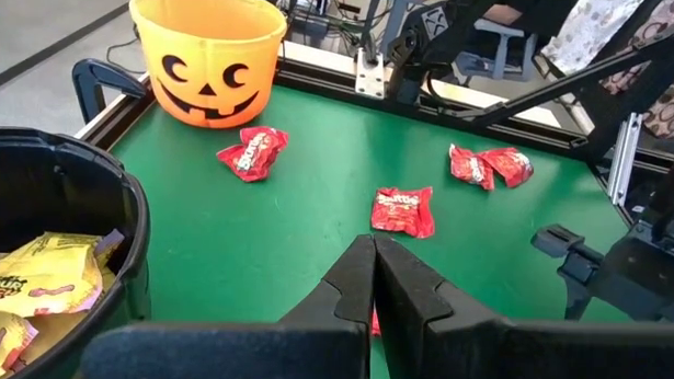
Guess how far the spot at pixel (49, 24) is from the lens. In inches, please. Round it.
roughly 88 in
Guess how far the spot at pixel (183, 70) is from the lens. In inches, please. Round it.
roughly 16 in
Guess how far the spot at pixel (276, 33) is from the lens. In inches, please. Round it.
roughly 16 in
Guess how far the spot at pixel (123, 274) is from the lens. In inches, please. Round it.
roughly 7 in
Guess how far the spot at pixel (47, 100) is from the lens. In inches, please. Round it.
roughly 69 in
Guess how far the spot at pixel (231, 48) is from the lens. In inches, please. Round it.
roughly 15 in
